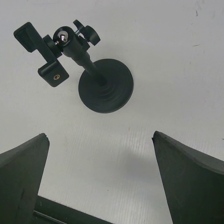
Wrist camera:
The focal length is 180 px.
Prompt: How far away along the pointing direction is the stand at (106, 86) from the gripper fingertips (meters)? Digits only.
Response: 0.181

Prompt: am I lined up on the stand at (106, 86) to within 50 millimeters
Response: no

